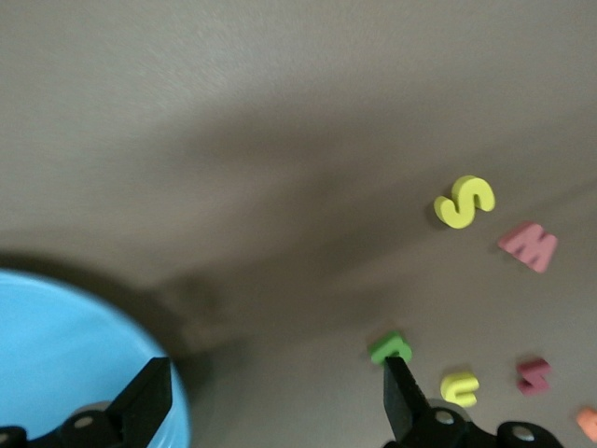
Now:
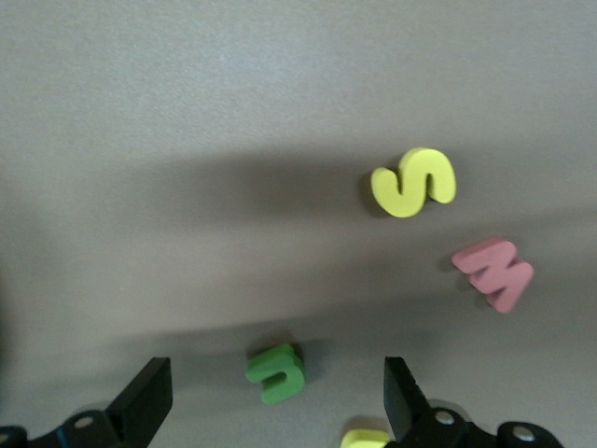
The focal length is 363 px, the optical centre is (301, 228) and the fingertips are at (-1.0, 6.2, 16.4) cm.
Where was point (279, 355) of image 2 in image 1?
[392, 339]
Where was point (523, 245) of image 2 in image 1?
[545, 222]
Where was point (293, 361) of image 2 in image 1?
[402, 341]
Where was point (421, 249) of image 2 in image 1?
[476, 243]
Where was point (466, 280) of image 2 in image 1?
[510, 255]
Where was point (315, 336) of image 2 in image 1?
[412, 321]
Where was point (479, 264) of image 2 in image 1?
[518, 244]
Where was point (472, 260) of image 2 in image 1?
[513, 243]
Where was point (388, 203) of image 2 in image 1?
[451, 221]
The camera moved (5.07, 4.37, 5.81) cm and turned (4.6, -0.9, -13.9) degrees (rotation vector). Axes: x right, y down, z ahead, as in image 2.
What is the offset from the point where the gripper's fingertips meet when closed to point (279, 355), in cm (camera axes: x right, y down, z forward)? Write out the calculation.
In image 1: (392, 339)
Lens distortion: small
Corrected for the turn = (392, 339) rotated by (-4.6, 0.9, 13.9) degrees = (367, 392)
Parallax in x = 367 - 279 = 88 px
Pixels from centre = 367 - 301 = 66 px
Depth = (focal length * move right - pixels from centre * move ahead) / parallax = (363 * 5.07 - 66 * 5.81) / 88 = (1840.41 - 383.46) / 88 = 1456.95 / 88 = 16.6 cm
Right of the camera = (x - centre x) * depth / focal length = (279 - 301) * 16.6 / 363 = -1.0 cm
Down from the camera = (y - centre y) * depth / focal length = (355 - 228) * 16.6 / 363 = 5.8 cm
Offset = (right, down, depth) - fingertips = (-1.0, 5.8, 16.6) - (-1.0, 6.2, 16.4) = (0.0, -0.4, 0.2) cm
Between the fingers? yes
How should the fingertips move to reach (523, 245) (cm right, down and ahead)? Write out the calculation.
In image 1: (545, 222)
Lens distortion: small
Corrected for the turn = (545, 222) rotated by (-4.6, 0.9, 13.9) degrees = (546, 312)
Parallax in y = 312 - 245 = 67 px
Pixels from centre = 312 - 228 = 84 px
Depth = (focal length * move down - pixels from centre * move ahead) / parallax = (363 * 4.37 - 84 * 5.81) / 67 = (1586.31 - 488.04) / 67 = 1098.27 / 67 = 16.4 cm
Right of the camera: about 10.2 cm
Down from the camera: about 0.8 cm
Offset = (right, down, depth) - fingertips = (10.2, 0.8, 16.4) - (-1.0, 6.2, 16.4) = (11.2, -5.4, 0.0) cm
Between the fingers? no
